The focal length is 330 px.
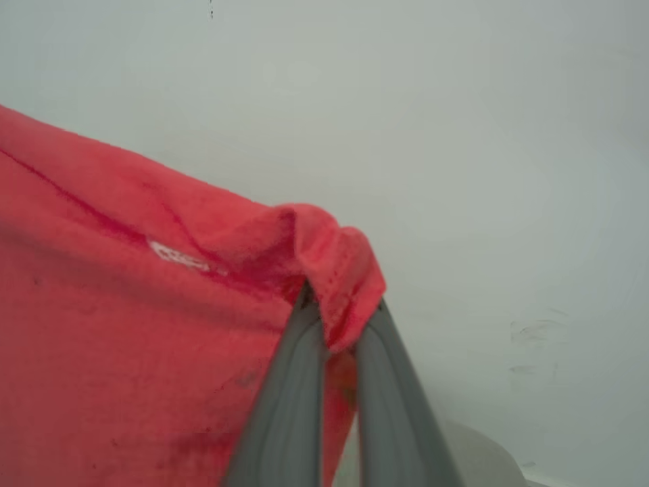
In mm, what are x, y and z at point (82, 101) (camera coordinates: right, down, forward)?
(-455, -267, 623)

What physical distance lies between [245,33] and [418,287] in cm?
50.1

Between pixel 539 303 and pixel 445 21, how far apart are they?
0.463 m

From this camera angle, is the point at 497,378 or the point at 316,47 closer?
the point at 316,47

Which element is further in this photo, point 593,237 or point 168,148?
point 168,148

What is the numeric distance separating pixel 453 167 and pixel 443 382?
17.56 inches

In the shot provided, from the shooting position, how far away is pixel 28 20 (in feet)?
1.901

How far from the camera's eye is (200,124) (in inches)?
22.75

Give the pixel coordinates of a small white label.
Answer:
[179, 256]

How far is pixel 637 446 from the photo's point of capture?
61.9 cm

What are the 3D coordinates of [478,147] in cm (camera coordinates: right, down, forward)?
(22.4, -14.1, 47.4)

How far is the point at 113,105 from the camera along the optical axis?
60.8 cm

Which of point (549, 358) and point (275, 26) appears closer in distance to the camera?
point (275, 26)

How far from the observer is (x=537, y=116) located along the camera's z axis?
437 mm

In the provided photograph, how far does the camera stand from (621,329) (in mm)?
527

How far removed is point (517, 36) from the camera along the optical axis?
0.408 meters

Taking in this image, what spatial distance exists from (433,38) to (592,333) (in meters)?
0.547

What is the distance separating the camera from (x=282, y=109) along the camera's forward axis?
20.81 inches
